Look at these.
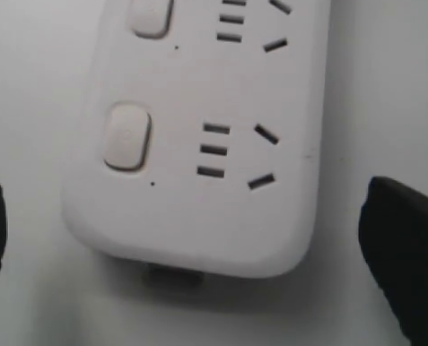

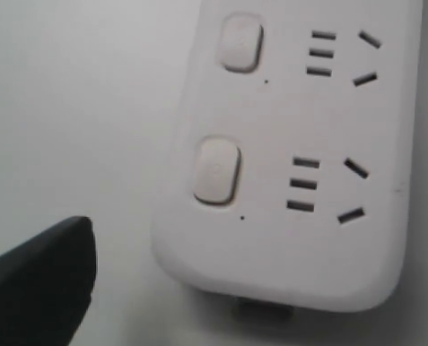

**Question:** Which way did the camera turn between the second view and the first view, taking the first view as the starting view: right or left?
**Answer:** left

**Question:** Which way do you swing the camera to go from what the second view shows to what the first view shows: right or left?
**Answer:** right

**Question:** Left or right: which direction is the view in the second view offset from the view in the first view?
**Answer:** left

